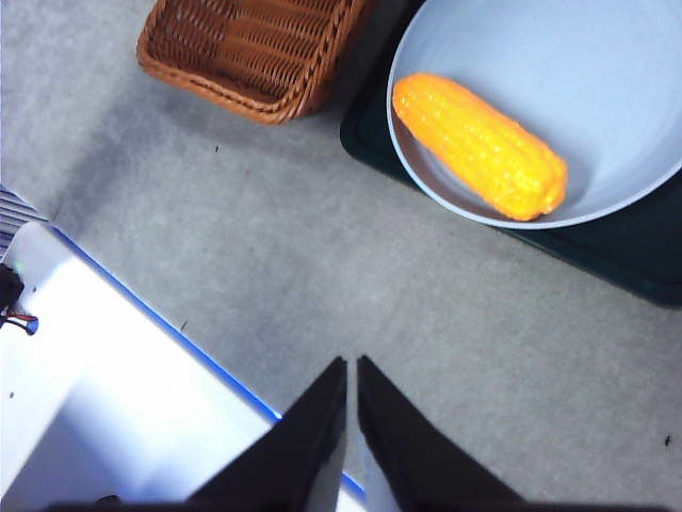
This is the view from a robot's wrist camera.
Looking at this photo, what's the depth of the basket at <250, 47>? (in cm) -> 43.5 centimeters.
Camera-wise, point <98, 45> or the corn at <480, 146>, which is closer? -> The corn at <480, 146>.
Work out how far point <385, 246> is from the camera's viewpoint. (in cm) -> 34.8 centimeters.
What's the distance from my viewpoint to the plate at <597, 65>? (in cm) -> 30.6 centimeters.
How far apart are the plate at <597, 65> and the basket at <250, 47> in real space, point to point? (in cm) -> 28.5 centimeters.
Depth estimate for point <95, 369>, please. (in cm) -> 43.4 centimeters.
